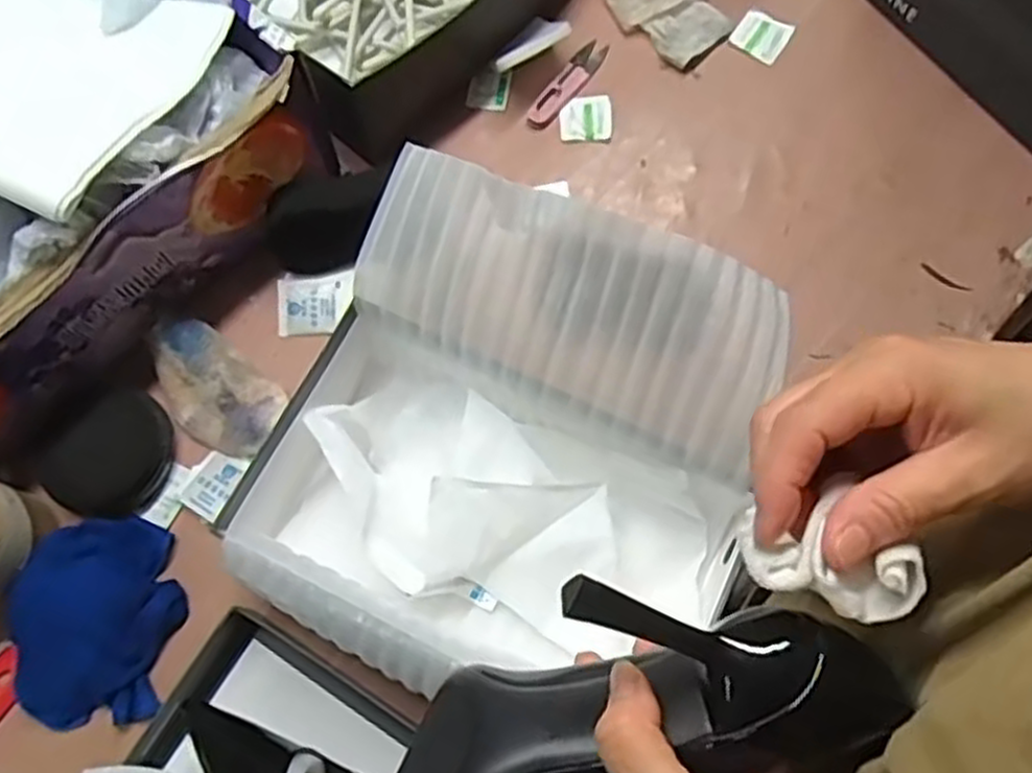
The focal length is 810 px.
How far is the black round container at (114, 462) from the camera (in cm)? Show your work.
Edges: (61, 506), (161, 406)
Real size ~ 10.3 cm
Size in the image = sqrt((161 - 61)**2 + (506 - 406)**2) = 141 px
Distance = focal length * real size / size in the image = 810 * 10.3 / 141 = 59.2 cm
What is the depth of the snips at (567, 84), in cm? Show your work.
Edges: (605, 44), (533, 128)
Real size ~ 9.6 cm
Size in the image = sqrt((605 - 533)**2 + (128 - 44)**2) = 111 px
Distance = focal length * real size / size in the image = 810 * 9.6 / 111 = 70.1 cm
